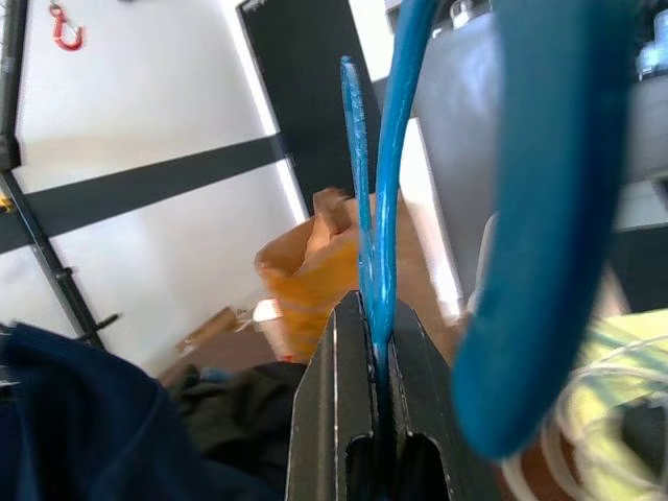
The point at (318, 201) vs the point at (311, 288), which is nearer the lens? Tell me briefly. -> The point at (311, 288), by the look of it.
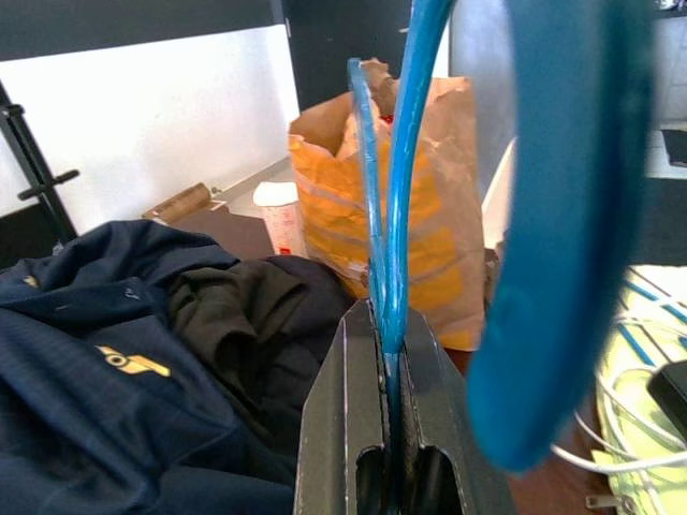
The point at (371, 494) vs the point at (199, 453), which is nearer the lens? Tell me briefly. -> The point at (371, 494), by the look of it.
